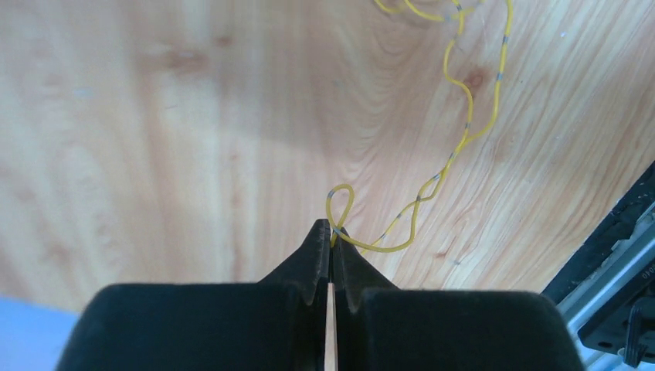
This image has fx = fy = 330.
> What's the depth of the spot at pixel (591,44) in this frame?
Estimated at 0.164 m.
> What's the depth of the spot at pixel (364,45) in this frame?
Estimated at 0.180 m.
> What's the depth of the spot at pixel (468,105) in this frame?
Estimated at 0.190 m.
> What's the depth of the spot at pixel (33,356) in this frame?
Estimated at 0.377 m.
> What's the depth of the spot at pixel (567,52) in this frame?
Estimated at 0.167 m.
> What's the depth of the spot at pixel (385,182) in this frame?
Estimated at 0.226 m.
